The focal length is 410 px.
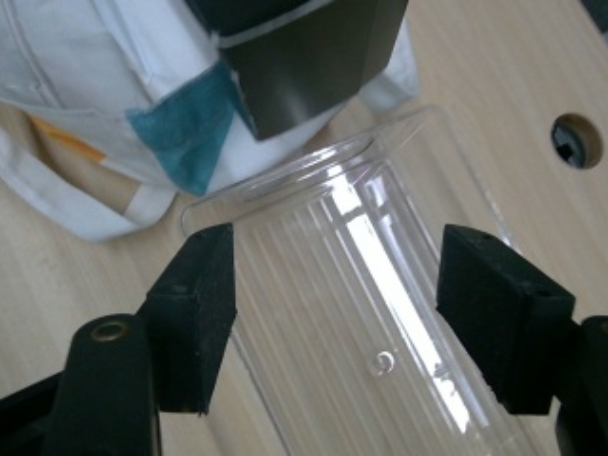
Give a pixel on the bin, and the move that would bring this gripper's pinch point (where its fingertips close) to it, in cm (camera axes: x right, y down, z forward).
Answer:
[394, 285], offset (5.4, 3.3, 17.2)

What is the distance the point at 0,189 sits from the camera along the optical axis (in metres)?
0.253

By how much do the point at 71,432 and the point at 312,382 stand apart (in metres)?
0.230

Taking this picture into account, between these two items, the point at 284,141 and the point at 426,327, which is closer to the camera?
the point at 284,141

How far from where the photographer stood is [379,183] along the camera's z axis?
29.8 cm

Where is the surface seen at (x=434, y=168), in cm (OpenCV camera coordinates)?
(9.7, -4.5, 30.9)

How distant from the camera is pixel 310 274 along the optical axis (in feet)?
0.904

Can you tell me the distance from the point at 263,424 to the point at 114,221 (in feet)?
0.496

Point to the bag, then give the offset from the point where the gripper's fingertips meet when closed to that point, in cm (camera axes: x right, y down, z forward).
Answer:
(92, 57), offset (-13.8, -11.1, 13.9)

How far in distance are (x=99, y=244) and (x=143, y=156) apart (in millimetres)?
92

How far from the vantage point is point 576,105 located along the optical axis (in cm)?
34.6

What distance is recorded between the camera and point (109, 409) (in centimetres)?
5.0

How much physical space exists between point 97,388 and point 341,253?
23.5 centimetres

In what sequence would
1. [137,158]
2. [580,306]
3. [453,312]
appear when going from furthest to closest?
[580,306], [137,158], [453,312]

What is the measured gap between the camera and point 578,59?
0.357 metres

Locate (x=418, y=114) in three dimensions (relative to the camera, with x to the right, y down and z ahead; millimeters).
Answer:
(88, -87, 316)

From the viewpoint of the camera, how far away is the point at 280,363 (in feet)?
0.855

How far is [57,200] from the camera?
0.769 feet

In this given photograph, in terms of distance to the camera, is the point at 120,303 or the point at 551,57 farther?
the point at 551,57
